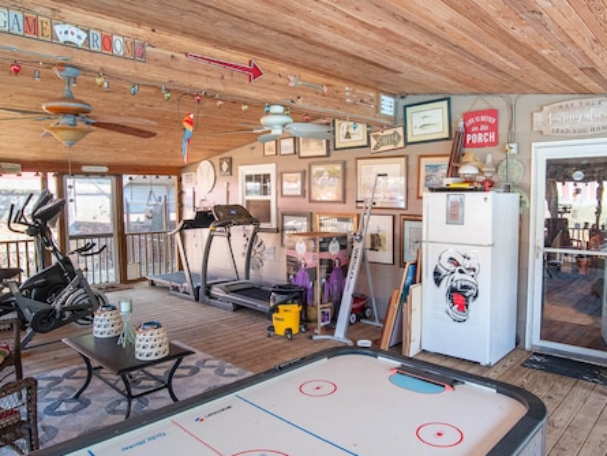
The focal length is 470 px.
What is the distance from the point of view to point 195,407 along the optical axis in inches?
74.4

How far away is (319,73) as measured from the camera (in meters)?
4.29

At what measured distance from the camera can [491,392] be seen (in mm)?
1940

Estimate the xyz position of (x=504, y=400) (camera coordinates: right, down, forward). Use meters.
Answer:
(0.84, 0.72, 1.86)

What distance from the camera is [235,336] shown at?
17.9 feet

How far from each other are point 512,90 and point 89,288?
4.99 metres

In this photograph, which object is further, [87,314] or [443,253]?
[87,314]

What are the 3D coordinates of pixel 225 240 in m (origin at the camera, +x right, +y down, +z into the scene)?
(-1.32, 0.23, 8.28)

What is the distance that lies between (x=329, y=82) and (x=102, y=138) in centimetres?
382

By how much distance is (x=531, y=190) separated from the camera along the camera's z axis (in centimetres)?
449

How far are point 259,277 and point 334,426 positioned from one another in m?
6.15

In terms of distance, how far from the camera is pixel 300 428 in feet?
5.56

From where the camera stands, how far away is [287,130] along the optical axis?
440 centimetres

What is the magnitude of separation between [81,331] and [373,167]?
160 inches

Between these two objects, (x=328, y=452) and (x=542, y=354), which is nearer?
(x=328, y=452)

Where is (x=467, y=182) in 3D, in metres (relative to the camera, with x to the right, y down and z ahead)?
(1.58, -0.44, 4.35)

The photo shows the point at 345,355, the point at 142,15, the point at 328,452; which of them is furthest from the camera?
the point at 142,15

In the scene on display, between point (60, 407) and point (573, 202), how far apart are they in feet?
15.6

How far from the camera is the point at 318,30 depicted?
112 inches

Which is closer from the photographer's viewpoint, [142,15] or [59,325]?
[142,15]

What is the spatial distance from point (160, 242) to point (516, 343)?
6.73 meters

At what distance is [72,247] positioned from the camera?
26.6 feet

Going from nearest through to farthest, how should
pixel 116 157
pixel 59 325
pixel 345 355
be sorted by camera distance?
1. pixel 345 355
2. pixel 59 325
3. pixel 116 157
